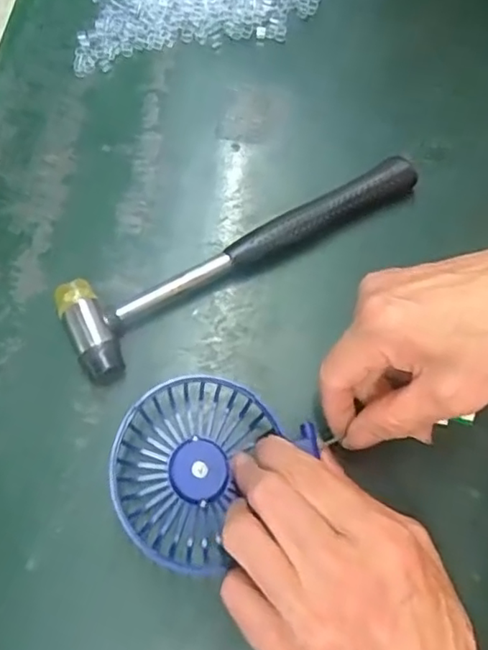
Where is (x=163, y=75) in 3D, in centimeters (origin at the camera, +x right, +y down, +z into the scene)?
(-6.0, -18.8, 40.0)

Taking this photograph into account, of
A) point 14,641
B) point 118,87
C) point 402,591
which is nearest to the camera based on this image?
point 402,591

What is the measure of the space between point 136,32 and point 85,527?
343 millimetres

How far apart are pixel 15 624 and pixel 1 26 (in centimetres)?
41.3

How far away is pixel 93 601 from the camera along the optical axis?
312 mm

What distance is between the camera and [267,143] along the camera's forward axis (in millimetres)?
389

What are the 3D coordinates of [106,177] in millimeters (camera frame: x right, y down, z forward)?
(-96, -103, 376)

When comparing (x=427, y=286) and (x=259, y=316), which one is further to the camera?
(x=259, y=316)

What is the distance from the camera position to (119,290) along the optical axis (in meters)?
0.352

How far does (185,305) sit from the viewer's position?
0.355 metres

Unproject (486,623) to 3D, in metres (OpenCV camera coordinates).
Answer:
(0.114, 0.140, 0.318)

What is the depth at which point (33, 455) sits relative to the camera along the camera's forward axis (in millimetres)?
322

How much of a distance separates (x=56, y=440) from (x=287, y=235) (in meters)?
0.180

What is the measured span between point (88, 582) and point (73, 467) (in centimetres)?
5.6

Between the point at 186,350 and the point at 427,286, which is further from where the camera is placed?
the point at 186,350

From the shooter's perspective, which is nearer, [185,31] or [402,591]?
[402,591]

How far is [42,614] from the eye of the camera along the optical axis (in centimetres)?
30.8

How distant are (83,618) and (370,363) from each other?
0.194m

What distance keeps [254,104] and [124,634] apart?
331 mm

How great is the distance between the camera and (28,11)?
419 millimetres

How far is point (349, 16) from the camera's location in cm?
43.3

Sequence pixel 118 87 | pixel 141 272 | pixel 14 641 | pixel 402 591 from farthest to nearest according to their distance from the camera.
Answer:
pixel 118 87, pixel 141 272, pixel 14 641, pixel 402 591

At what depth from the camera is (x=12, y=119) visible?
0.384 metres
